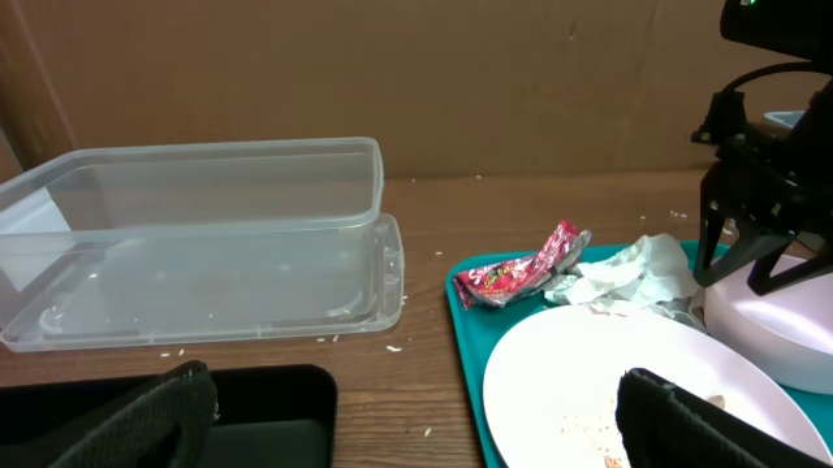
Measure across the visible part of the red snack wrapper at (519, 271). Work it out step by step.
Physical size ≈ 13.5 cm
Endpoints: (461, 301), (590, 235)
Size in the image = √((590 − 461)² + (301 − 235)²) = 145 px
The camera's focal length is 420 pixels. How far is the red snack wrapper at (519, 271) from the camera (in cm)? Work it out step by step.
Distance from the camera = focal length × physical size / size in the image = 420 × 13.5 / 145 = 39.1 cm
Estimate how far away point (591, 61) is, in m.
0.548
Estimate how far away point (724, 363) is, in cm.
28.7
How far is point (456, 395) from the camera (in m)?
0.291
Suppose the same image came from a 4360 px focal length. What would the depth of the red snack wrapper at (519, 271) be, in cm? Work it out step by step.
Distance from the camera = focal length × physical size / size in the image = 4360 × 13.5 / 145 = 405.9 cm
